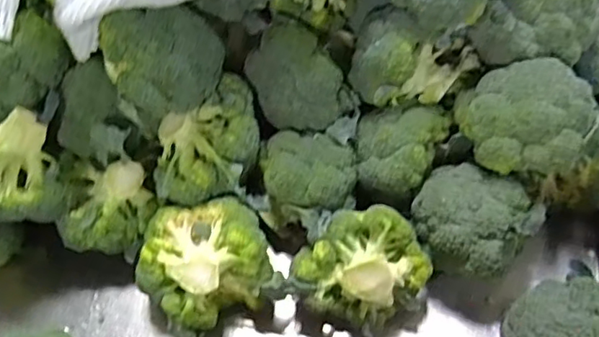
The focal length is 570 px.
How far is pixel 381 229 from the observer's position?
525 mm

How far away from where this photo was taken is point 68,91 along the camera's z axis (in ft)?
1.812

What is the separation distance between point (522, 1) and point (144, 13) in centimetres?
34.6

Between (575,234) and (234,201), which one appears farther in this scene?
(575,234)

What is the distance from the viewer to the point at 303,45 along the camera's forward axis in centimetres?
55.3

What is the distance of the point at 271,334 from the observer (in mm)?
558

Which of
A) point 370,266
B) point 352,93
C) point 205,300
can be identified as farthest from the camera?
point 352,93

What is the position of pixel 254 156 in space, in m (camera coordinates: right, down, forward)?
(-0.045, -0.012, 0.557)

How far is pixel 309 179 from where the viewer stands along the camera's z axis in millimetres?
546

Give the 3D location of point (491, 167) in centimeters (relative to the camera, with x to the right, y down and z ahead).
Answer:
(17.4, -0.1, 53.1)

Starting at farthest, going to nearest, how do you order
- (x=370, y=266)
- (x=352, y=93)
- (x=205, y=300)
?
(x=352, y=93)
(x=205, y=300)
(x=370, y=266)

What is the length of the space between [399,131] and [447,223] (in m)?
0.102

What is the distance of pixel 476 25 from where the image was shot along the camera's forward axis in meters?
0.565

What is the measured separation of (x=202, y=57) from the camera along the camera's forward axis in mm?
506

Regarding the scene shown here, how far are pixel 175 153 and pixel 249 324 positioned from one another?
184 millimetres

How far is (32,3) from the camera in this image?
57.6 centimetres

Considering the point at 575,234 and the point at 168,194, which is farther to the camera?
the point at 575,234

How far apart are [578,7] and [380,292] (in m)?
0.319

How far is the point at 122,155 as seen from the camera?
0.562 meters

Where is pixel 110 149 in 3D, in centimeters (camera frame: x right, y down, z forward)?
(-18.6, -1.9, 55.6)

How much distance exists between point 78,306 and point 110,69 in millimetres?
250

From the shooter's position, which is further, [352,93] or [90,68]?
[352,93]

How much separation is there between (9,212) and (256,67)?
0.270 metres
